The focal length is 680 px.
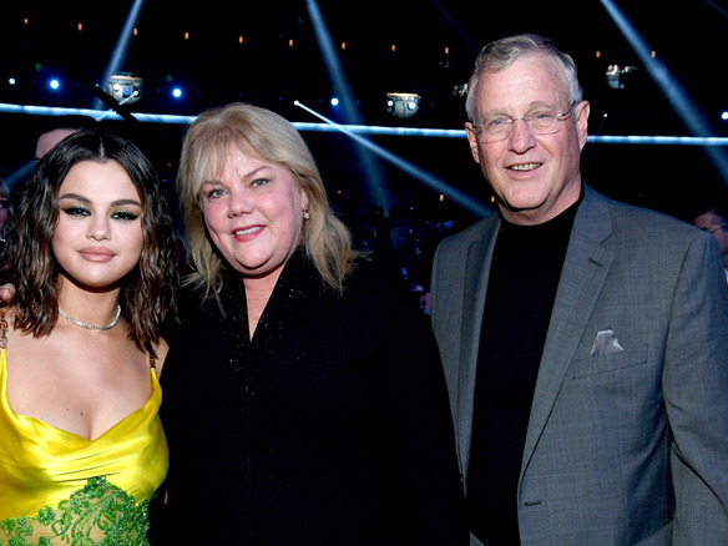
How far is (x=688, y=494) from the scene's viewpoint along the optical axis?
1482mm

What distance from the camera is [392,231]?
376 inches

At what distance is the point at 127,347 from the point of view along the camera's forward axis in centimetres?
193

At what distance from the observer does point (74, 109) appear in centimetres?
1233

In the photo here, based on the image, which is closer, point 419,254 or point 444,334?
point 444,334

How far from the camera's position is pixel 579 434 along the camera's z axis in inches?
58.9

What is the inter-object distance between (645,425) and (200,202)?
3.86 feet

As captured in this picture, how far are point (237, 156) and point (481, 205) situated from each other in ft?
50.2

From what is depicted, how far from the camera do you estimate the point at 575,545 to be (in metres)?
1.49

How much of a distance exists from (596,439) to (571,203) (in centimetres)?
59

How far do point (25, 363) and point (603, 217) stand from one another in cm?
146

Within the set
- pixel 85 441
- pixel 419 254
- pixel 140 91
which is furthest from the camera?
pixel 140 91

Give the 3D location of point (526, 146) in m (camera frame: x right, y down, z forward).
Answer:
(0.39, -0.30, 1.64)

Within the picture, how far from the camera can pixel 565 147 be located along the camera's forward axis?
5.48ft

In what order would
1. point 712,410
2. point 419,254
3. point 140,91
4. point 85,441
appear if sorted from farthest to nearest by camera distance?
point 140,91 → point 419,254 → point 85,441 → point 712,410

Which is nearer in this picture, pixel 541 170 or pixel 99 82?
pixel 541 170

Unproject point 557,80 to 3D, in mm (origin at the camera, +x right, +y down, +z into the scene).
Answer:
(477, -474, 1679)

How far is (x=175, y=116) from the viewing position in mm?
13334

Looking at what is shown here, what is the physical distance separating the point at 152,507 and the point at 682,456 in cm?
139

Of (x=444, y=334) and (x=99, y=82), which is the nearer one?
(x=444, y=334)

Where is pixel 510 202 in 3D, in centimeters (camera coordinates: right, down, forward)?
(37, -18, 171)

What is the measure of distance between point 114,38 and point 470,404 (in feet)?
45.7

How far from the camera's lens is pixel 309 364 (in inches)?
61.1
